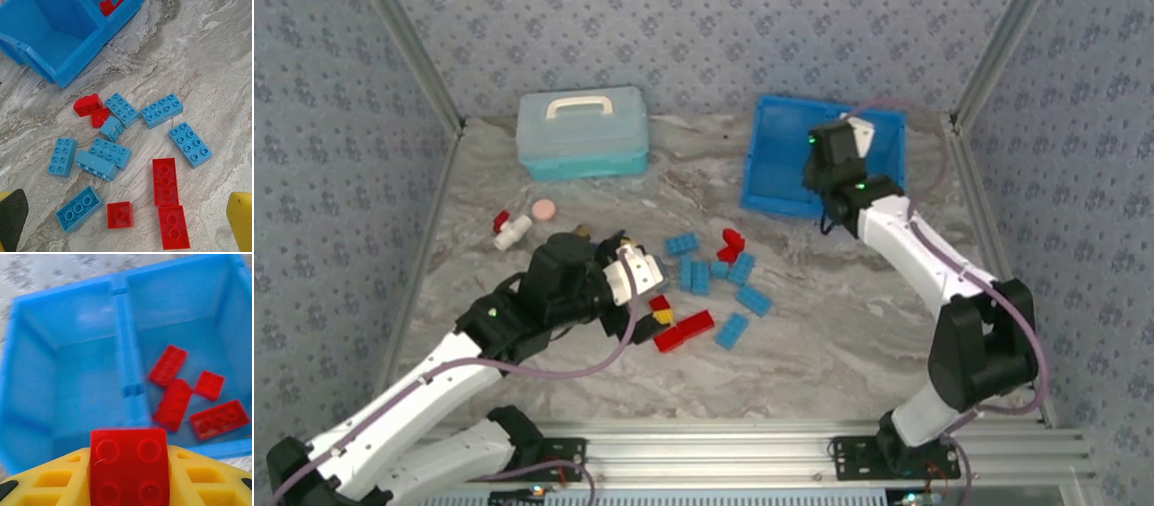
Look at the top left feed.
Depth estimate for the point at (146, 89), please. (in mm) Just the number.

386

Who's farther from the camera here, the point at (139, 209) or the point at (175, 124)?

point at (175, 124)

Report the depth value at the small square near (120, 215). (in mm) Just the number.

275

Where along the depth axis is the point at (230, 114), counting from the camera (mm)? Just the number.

325

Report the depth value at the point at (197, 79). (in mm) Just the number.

371

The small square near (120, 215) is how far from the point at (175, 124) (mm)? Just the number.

165

